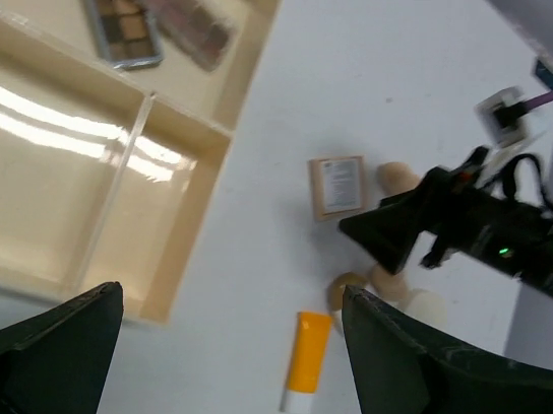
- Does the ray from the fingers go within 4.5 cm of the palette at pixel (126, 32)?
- no
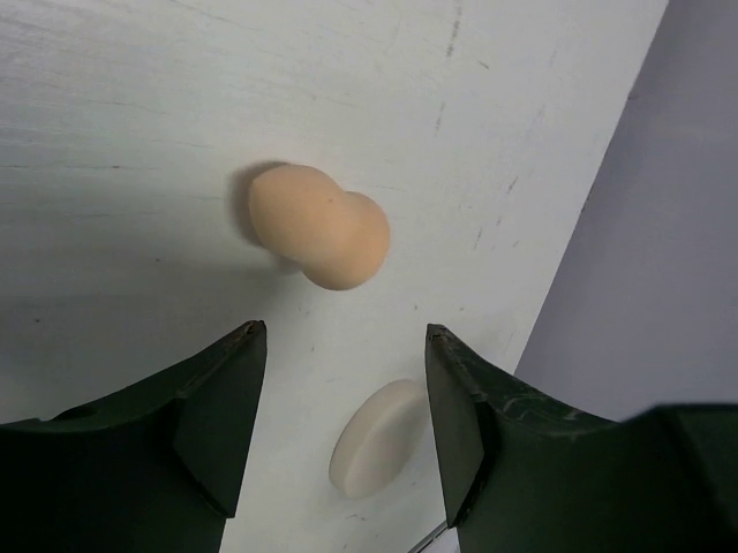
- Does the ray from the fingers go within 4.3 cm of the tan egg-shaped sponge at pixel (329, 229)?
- yes
